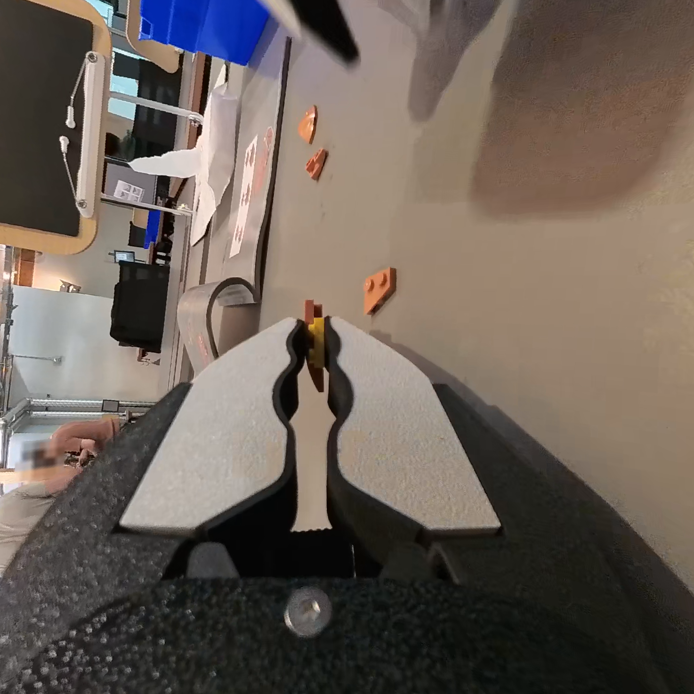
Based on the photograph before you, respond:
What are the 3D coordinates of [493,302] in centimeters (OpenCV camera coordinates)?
(4.0, -1.2, 11.0)

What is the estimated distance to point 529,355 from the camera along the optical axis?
0.099 meters

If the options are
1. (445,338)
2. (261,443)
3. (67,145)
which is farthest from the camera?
(67,145)

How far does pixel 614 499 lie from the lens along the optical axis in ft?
0.263

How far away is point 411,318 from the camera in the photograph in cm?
13.8

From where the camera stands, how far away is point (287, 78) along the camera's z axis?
0.917ft

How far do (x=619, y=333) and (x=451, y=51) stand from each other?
0.366 feet

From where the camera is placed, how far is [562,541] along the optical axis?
0.064 metres

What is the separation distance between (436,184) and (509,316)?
57 mm

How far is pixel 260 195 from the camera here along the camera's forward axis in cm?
29.8

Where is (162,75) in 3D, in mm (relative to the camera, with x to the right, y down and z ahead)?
(-1101, -1606, 2186)

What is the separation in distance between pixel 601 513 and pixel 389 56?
0.600 ft

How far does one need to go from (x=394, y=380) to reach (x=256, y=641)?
0.209ft

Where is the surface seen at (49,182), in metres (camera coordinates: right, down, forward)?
(-0.424, -0.233, 0.508)

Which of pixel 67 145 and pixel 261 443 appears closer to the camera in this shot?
pixel 261 443

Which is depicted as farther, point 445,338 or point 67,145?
point 67,145

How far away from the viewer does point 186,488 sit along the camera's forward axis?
0.066 metres

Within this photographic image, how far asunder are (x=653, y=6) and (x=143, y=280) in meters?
2.898

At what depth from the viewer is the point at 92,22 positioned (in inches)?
19.43

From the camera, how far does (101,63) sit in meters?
0.497

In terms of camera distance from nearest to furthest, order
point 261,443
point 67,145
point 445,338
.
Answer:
point 261,443 < point 445,338 < point 67,145

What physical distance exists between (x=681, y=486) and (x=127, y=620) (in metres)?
0.091
